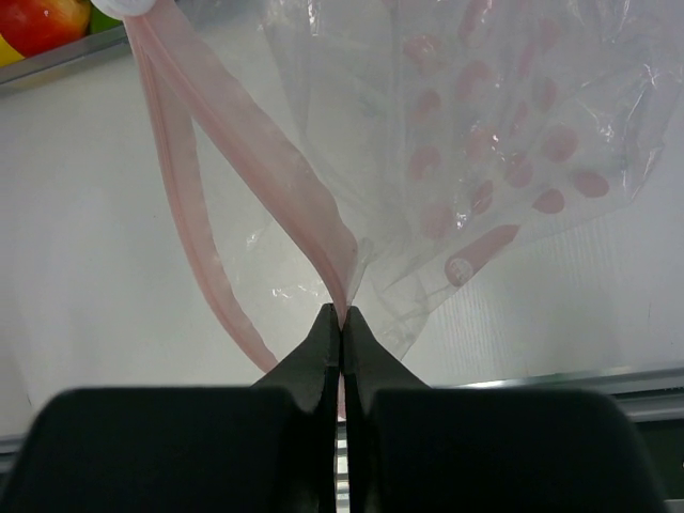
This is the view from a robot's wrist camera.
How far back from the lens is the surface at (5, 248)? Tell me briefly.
Approximately 44.9 centimetres.
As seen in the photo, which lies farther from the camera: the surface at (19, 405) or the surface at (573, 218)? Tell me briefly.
The surface at (19, 405), by depth.
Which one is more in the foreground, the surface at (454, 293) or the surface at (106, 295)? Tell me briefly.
Looks like the surface at (454, 293).
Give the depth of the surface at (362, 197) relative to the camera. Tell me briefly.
34.7 centimetres, roughly.
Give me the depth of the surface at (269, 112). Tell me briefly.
35.6 centimetres.
